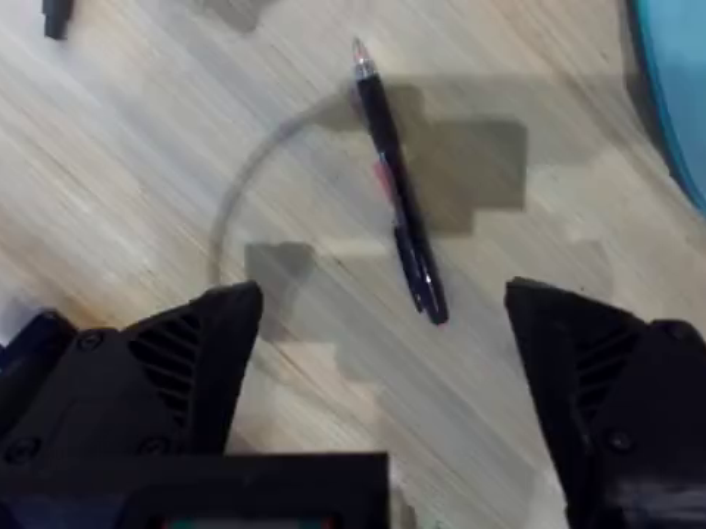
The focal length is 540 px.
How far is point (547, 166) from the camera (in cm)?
26.0
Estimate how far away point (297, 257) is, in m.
0.281
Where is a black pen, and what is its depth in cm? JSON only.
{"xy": [418, 259], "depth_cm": 27.1}
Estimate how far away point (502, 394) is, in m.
0.299
